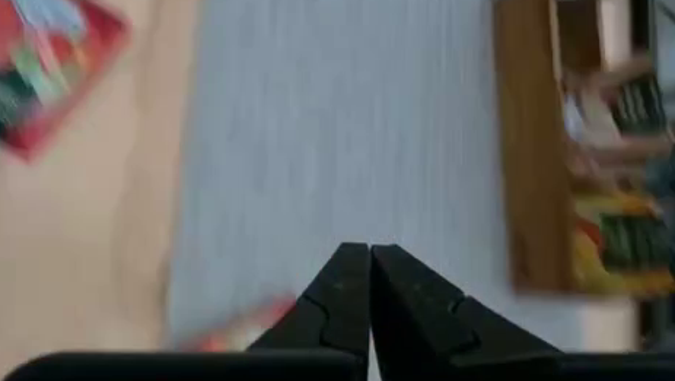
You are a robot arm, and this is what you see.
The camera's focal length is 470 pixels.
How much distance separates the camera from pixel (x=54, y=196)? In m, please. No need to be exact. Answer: Roughly 0.20 m.
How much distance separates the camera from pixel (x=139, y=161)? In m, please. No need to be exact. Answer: Roughly 0.22 m.
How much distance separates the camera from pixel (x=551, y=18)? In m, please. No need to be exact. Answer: Roughly 0.34 m.
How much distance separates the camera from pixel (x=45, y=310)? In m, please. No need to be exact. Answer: Roughly 0.19 m.
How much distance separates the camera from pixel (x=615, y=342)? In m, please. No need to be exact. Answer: Roughly 0.47 m.
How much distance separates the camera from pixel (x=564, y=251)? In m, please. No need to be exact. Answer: Roughly 0.33 m.
